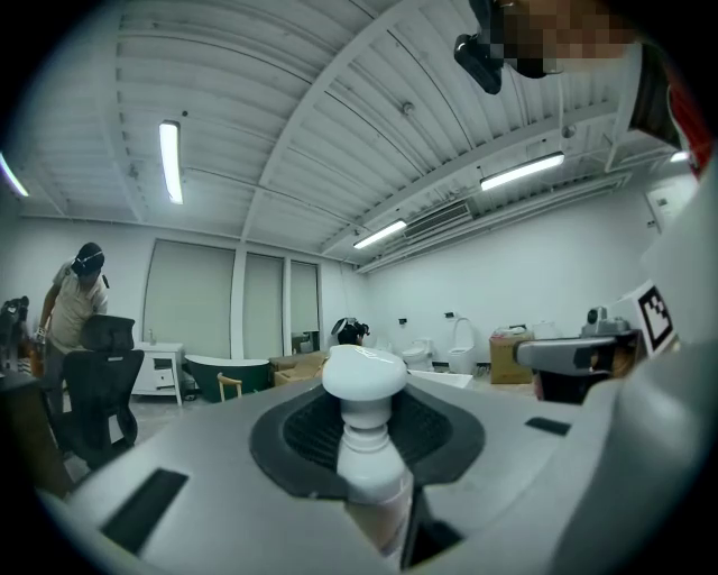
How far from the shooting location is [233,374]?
1.85 m

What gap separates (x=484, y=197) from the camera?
2.32m

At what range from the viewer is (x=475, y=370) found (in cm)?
249.3

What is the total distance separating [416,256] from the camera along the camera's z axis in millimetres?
3787

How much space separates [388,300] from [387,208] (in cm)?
243.8

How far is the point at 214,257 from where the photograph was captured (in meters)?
2.52

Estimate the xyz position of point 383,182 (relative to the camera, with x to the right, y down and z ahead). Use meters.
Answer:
(0.310, -1.462, 2.122)

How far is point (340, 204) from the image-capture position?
2532 millimetres

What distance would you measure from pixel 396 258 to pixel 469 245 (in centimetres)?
170.4

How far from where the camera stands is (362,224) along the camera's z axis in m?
2.80

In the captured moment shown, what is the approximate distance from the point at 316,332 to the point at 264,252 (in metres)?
2.11

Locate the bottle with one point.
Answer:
(365, 380)

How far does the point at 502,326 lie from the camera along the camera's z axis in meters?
2.45

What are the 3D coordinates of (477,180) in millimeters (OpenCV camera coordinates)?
(1727, -1595, 1970)

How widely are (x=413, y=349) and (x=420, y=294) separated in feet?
4.00

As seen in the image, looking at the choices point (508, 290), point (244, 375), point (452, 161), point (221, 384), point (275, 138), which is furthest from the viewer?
point (508, 290)

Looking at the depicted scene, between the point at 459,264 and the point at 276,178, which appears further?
the point at 459,264

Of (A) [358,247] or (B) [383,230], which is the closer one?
(B) [383,230]
